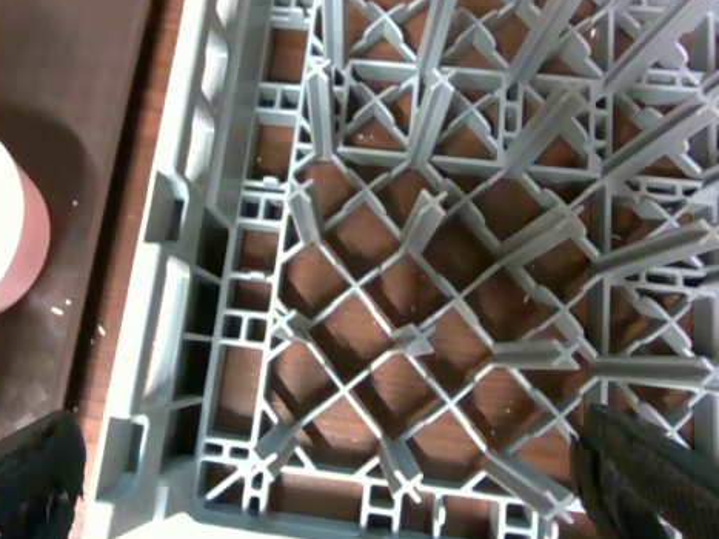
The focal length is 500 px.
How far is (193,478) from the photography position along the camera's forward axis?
0.804 ft

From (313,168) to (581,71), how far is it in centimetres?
16.6

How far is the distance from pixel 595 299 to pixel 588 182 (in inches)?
2.57

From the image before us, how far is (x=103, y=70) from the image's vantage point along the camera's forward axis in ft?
0.996

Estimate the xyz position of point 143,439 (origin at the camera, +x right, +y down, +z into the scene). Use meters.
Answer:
(-0.086, 0.068, 0.192)

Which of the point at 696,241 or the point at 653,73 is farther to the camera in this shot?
the point at 653,73

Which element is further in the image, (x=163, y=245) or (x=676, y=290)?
(x=676, y=290)

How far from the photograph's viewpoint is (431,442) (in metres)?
0.271

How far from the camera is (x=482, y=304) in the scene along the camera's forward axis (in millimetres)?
283

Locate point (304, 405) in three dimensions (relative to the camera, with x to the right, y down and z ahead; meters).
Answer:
(-0.031, 0.075, 0.274)

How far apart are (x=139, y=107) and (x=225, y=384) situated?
179 mm

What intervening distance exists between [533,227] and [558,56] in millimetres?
133

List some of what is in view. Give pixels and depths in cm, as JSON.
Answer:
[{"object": "dishwasher rack", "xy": [219, 304], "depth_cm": 26.6}]

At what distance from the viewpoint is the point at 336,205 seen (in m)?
0.290

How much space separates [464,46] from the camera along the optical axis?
29.8 cm

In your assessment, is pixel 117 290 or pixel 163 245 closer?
pixel 163 245

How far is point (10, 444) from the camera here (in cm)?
7.2

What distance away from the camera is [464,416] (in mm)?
269
